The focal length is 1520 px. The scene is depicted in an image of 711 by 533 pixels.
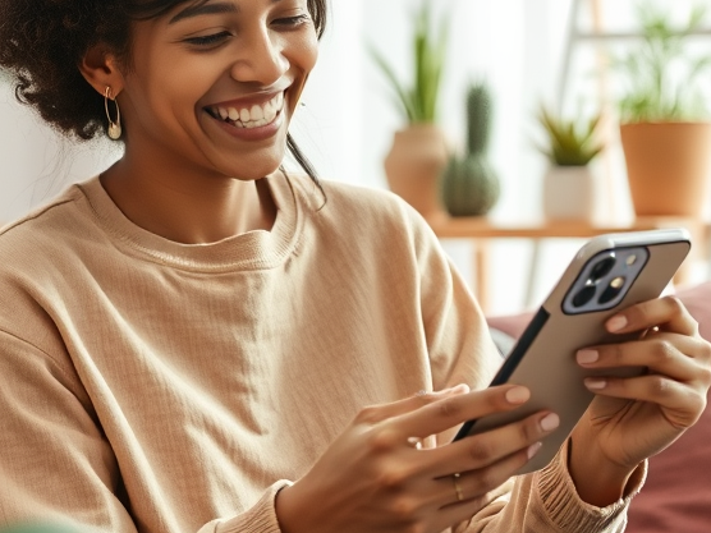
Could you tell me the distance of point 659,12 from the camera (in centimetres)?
327

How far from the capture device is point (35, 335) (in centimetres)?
123

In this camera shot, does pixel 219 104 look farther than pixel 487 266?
No

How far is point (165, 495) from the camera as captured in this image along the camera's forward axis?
4.18ft

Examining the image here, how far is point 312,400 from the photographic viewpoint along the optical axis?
55.3 inches

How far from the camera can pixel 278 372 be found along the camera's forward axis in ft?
4.58

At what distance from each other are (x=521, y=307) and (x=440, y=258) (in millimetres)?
2134

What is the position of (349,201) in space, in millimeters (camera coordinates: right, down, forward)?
(-6, -66, 1542)

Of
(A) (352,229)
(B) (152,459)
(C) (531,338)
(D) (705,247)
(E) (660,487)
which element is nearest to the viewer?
(C) (531,338)

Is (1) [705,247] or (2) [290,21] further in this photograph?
(1) [705,247]

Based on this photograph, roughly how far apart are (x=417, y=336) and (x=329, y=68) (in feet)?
7.60

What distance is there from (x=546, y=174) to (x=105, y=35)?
1812 mm

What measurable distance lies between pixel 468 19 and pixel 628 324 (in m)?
2.54

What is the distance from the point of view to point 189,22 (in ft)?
4.37

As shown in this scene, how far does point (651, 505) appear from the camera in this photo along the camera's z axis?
186 centimetres

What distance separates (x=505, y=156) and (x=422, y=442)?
7.15 feet

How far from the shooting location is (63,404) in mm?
1225

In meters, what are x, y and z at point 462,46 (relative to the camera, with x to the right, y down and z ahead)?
(0.26, -0.53, 3.63)

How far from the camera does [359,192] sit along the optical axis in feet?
5.11

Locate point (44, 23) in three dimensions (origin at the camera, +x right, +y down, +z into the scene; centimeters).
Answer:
(-29, -23, 140)

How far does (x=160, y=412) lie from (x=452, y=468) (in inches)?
13.5

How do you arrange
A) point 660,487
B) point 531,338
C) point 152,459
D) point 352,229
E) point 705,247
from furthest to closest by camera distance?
point 705,247 > point 660,487 > point 352,229 > point 152,459 > point 531,338

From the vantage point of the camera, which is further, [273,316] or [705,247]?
[705,247]
